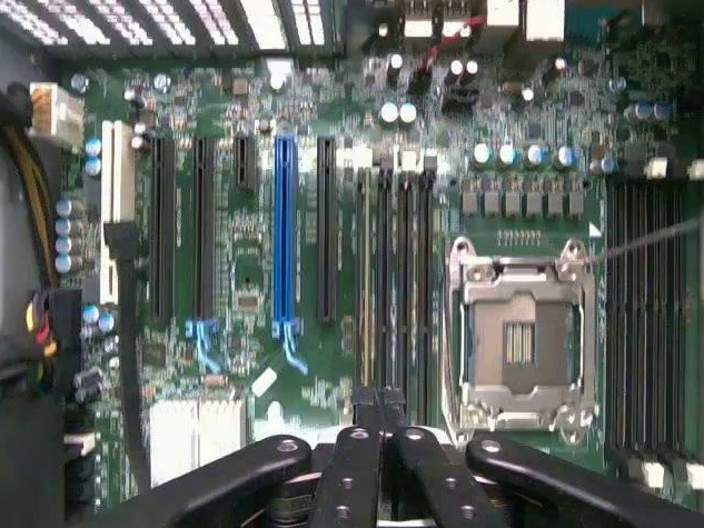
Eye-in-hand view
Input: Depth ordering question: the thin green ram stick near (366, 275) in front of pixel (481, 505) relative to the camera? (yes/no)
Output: No.
